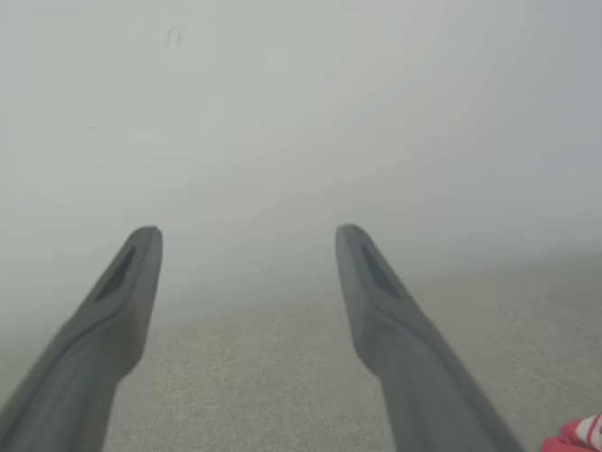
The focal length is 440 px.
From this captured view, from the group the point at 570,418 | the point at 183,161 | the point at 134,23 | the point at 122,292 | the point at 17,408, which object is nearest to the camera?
the point at 17,408

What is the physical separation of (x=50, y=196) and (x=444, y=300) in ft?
1.50

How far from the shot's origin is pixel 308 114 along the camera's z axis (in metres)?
0.54

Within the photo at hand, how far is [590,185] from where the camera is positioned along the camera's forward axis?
28.16 inches

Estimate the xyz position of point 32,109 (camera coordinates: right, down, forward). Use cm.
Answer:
(-29.7, -12.9, 45.4)

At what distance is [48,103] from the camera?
456mm

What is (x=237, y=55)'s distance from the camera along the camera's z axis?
1.608 ft

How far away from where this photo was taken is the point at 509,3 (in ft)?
1.80

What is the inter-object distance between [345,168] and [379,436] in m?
0.36

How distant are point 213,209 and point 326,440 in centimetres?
33.7

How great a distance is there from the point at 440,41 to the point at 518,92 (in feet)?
0.47

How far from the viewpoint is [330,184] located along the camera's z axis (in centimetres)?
59.1

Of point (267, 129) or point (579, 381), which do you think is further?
point (267, 129)

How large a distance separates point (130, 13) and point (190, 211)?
23.8 cm

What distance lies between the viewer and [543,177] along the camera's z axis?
68.3cm

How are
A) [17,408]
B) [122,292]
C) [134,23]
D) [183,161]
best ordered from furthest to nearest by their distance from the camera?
[183,161], [134,23], [122,292], [17,408]

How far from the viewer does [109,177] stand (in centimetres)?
50.9

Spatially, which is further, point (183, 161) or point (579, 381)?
point (183, 161)

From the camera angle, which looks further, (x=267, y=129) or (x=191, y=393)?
(x=267, y=129)

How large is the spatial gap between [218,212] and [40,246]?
227mm

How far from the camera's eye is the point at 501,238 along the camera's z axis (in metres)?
0.71

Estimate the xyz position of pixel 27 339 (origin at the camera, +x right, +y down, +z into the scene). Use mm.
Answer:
(-375, 157, 573)

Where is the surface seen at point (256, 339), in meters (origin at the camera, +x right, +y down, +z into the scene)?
(-0.041, 0.102, 0.398)
